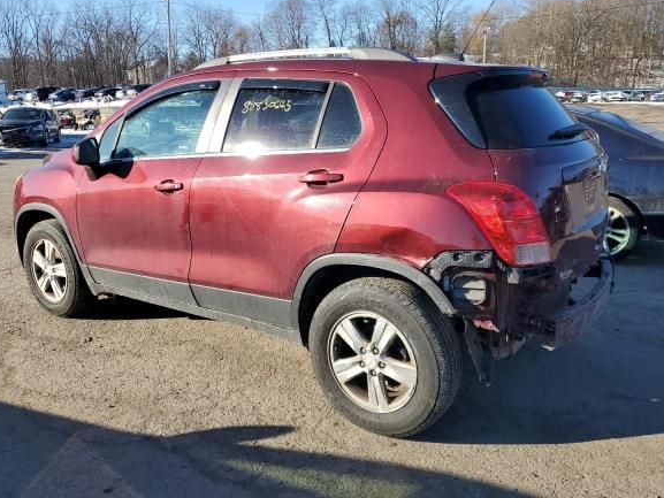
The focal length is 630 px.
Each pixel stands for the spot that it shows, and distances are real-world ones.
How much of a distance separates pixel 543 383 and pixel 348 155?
186cm

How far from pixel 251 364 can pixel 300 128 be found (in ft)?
5.32

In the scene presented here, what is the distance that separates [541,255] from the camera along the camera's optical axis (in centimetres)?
293

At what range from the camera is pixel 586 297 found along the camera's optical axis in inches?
134

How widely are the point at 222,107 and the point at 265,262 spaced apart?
101cm

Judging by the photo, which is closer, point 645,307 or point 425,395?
point 425,395

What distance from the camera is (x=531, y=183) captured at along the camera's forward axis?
292 centimetres

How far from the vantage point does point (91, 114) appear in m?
37.7

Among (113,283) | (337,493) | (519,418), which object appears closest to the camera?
(337,493)

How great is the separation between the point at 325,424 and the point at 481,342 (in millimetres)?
962

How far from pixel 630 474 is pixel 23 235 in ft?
15.7

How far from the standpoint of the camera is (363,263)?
3138 millimetres

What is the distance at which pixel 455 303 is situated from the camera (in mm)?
2948

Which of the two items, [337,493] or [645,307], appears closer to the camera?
[337,493]

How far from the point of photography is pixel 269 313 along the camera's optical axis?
3.65m

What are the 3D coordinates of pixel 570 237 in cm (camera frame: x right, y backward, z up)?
(120, -317, 6)

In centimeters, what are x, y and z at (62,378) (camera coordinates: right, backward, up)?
(-168, -394, -81)

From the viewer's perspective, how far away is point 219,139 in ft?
12.4

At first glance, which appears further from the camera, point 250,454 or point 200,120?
point 200,120

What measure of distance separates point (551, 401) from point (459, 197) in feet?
4.78

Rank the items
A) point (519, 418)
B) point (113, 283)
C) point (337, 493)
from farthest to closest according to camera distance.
point (113, 283) > point (519, 418) > point (337, 493)

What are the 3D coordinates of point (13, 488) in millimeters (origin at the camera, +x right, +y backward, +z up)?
(-1440, -2857, -1081)

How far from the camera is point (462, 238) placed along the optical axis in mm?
2885
